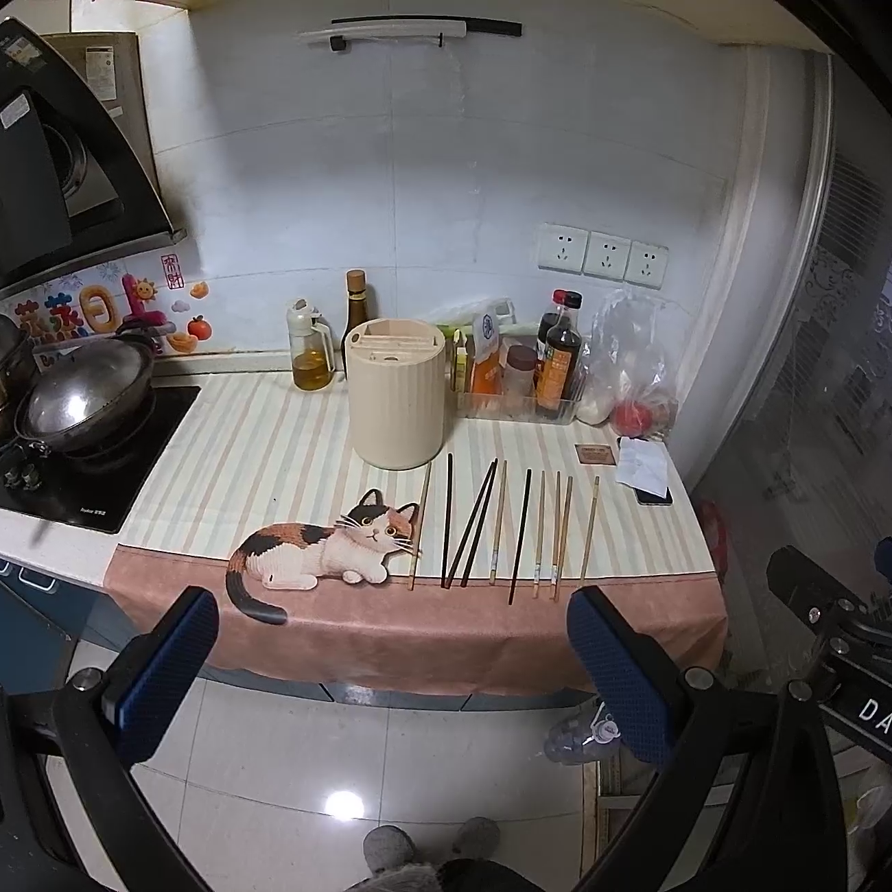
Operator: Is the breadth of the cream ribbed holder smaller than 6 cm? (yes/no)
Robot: no
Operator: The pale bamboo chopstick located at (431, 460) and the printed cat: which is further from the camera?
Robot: the pale bamboo chopstick
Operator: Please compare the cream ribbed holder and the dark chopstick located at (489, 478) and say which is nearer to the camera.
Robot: the cream ribbed holder
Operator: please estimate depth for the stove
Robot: 64.4 cm
